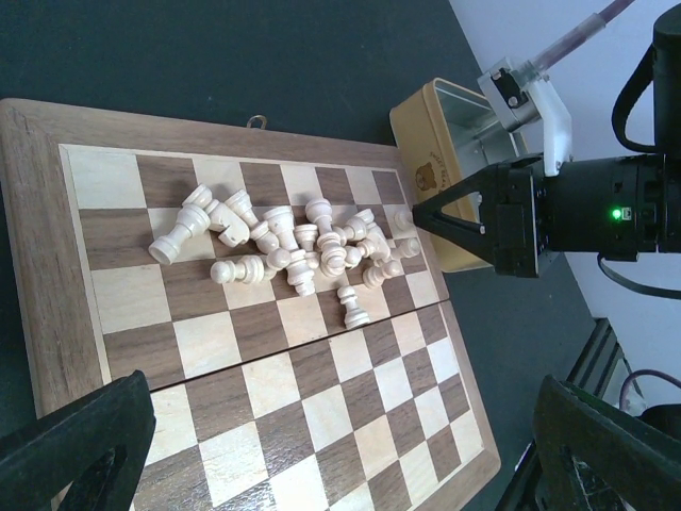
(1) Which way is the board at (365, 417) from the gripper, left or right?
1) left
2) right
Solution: 2)
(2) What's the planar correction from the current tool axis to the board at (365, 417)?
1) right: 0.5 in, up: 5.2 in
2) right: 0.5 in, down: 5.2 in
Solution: 2)
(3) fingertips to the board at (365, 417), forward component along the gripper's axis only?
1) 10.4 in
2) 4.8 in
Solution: 2)
